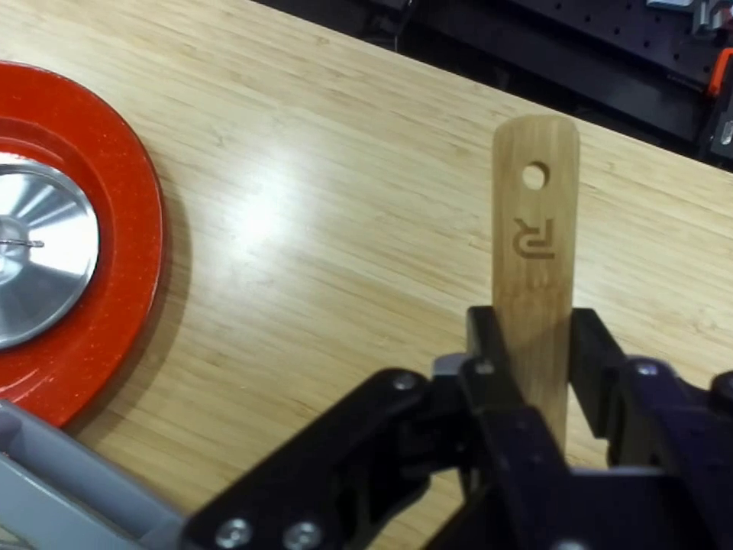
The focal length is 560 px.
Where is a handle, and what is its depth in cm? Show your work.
Pixel: (535, 260)
Edge pixels: (492, 284), (572, 284)
Apparent size = 572 - 492 = 80 px
Physical size ≈ 2.3 cm
Depth = focal length · physical size / apparent size = 560 · 2.3 / 80 = 16.1 cm
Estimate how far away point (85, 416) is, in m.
0.321
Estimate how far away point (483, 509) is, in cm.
8.7
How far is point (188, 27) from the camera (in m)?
0.389
